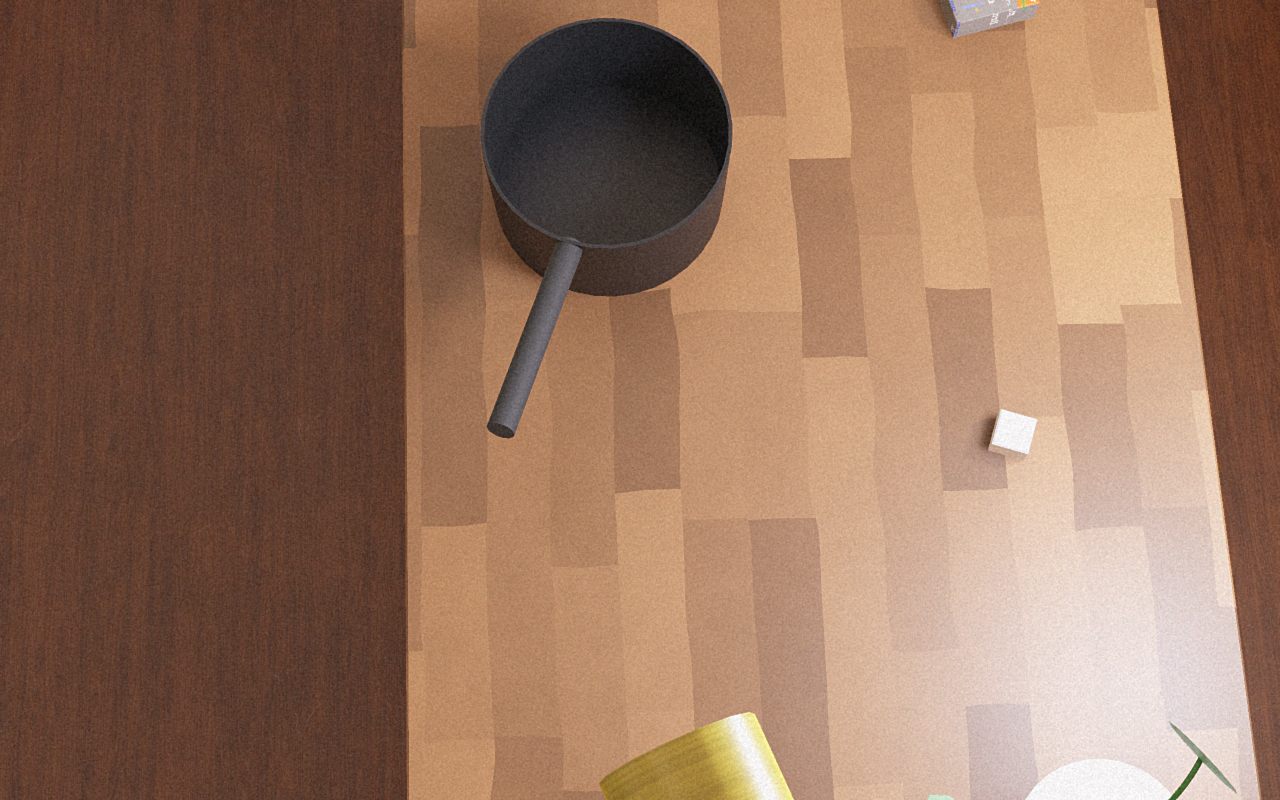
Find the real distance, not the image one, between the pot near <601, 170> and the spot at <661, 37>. 0.13 metres.
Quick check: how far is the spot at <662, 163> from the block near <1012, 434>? 0.37 metres.
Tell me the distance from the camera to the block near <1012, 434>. 1.62 metres.
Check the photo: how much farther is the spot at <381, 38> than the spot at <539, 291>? 1.21 metres.
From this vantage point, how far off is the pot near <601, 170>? 1.71 metres.
